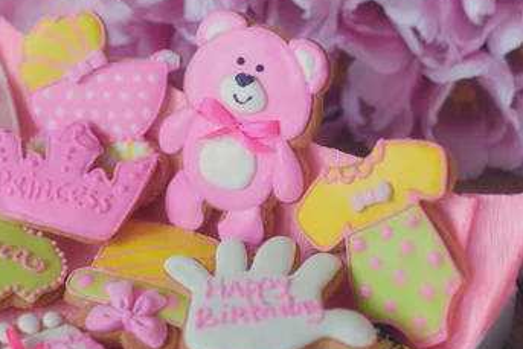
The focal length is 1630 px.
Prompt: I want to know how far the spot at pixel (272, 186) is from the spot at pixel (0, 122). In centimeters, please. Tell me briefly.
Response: approx 13.7 centimeters

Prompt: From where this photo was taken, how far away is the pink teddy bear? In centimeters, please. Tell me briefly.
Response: Looks like 69.9 centimeters.

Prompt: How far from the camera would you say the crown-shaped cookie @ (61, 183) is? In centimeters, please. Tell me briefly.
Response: Estimated at 70.8 centimeters.

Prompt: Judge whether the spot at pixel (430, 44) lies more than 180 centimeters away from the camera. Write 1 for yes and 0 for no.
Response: 0

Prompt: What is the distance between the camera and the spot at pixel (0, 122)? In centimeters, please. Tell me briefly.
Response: 74.7 centimeters.

